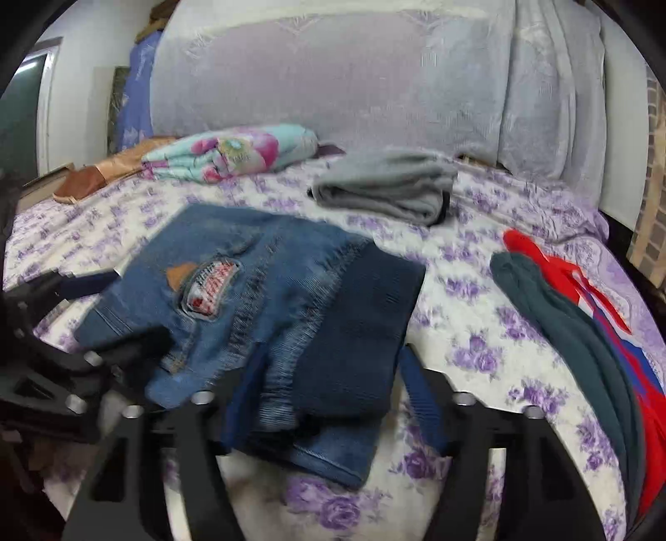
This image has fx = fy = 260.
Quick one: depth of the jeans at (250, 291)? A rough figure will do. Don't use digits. Fourteen centimetres
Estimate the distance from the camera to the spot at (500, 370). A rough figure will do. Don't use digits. Eighteen centimetres
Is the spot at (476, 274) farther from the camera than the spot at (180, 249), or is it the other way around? The spot at (476, 274)
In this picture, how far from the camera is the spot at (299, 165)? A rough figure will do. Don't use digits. Seventy centimetres
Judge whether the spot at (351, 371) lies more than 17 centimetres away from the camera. No
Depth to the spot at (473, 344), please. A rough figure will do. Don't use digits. Twenty centimetres
